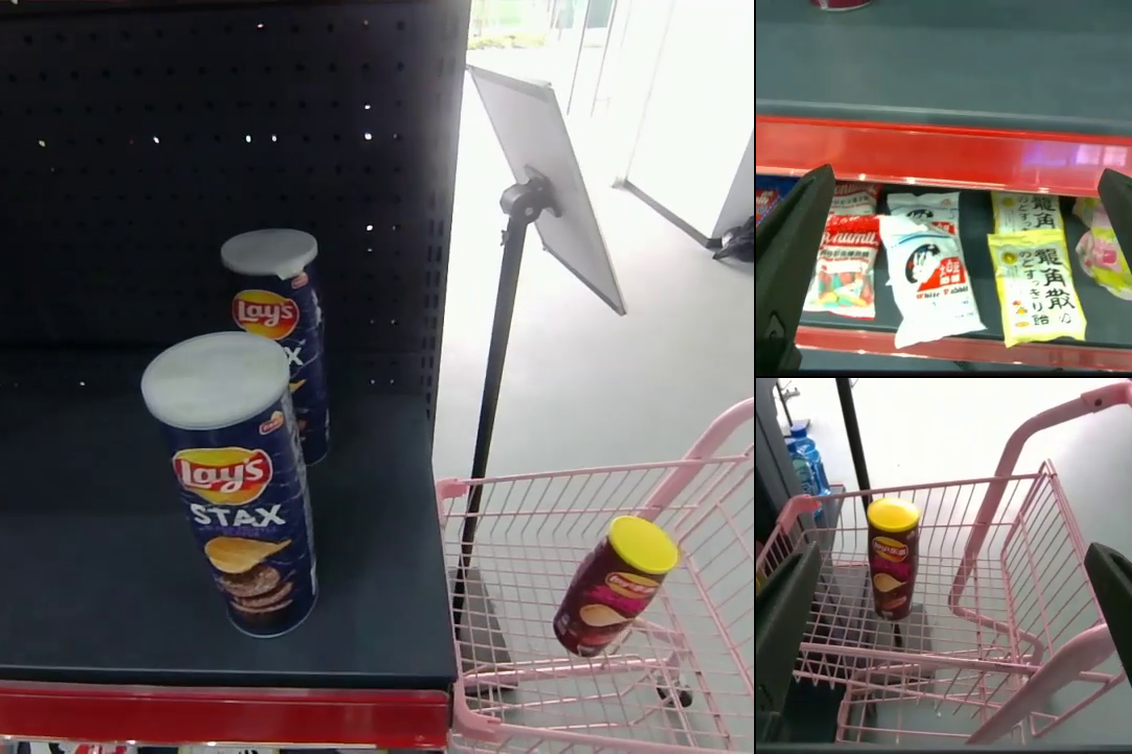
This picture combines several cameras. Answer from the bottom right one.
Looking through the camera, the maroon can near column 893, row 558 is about 48cm away.
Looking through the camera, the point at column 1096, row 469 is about 202cm away.
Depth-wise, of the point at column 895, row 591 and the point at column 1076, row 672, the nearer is the point at column 1076, row 672.
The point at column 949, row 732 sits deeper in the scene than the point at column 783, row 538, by 49cm.
